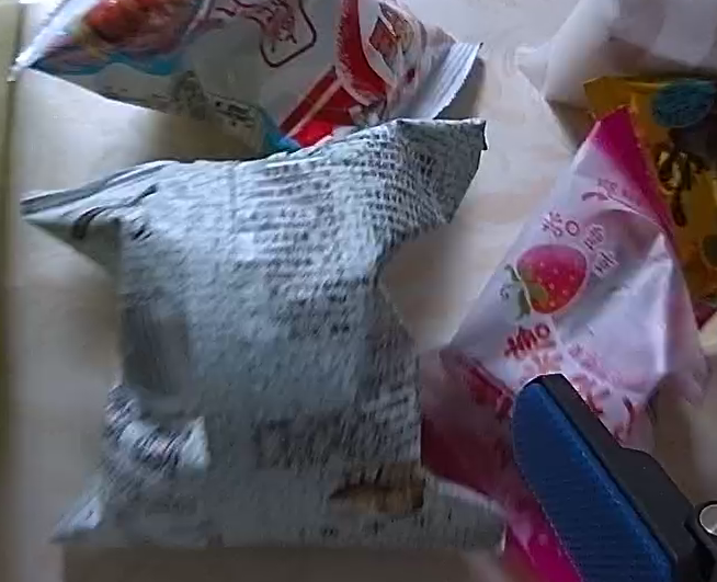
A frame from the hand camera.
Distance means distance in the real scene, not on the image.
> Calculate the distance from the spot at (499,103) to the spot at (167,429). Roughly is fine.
7 in
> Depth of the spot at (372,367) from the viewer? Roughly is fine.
5 in
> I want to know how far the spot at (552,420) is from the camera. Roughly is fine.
4 in
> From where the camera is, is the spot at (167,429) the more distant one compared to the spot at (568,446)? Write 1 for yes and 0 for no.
1
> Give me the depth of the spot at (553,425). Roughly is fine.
4 in
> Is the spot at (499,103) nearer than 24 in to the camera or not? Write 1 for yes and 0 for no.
1
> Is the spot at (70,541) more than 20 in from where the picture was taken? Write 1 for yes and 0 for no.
0
